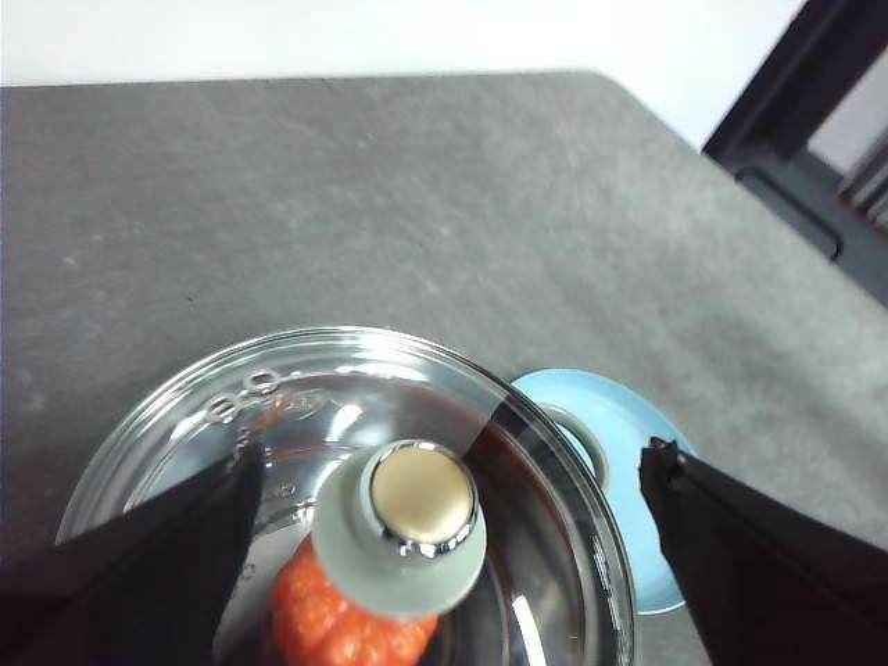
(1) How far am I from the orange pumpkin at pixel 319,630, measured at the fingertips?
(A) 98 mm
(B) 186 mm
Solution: B
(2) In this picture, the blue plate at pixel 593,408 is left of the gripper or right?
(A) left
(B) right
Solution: B
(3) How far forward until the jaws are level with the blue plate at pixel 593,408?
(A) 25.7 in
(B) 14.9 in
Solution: B
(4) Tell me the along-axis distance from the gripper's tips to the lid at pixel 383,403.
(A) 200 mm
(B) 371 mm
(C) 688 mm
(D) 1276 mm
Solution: A
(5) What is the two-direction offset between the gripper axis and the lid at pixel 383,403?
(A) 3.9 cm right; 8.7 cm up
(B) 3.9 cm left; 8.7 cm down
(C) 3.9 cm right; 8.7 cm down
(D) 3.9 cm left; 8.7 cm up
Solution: B
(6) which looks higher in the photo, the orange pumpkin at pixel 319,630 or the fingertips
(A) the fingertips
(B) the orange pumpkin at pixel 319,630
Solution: A
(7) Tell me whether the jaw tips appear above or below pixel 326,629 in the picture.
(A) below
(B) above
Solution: B
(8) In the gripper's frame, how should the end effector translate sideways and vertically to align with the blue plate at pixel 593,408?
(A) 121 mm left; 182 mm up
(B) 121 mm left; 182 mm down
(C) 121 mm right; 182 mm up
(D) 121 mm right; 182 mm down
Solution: D
